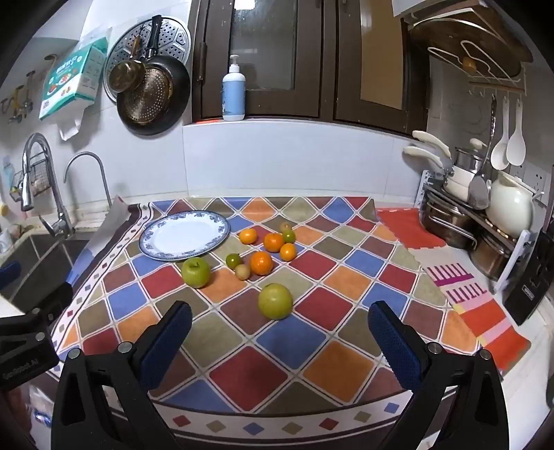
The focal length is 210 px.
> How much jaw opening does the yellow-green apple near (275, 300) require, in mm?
About 47 mm.
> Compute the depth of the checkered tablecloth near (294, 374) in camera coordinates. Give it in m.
About 0.214 m.
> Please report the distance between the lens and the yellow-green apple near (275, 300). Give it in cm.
About 27.2 cm.
